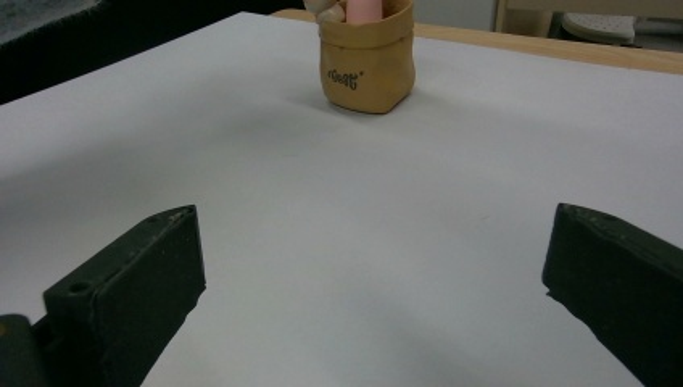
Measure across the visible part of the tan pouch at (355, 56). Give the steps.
Actual span ≈ 7.5 cm
Endpoints: (320, 58), (411, 55)
Apparent span = √((411 - 320)² + (58 - 55)²) = 91 px
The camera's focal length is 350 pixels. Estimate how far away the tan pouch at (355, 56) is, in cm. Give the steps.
Depth = focal length × actual span / apparent span = 350 × 7.5 / 91 = 28.8 cm
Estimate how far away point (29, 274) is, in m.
0.223
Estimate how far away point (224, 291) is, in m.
0.190
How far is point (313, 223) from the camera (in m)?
0.218
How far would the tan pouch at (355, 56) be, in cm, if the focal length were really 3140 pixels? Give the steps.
Depth = focal length × actual span / apparent span = 3140 × 7.5 / 91 = 258.8 cm
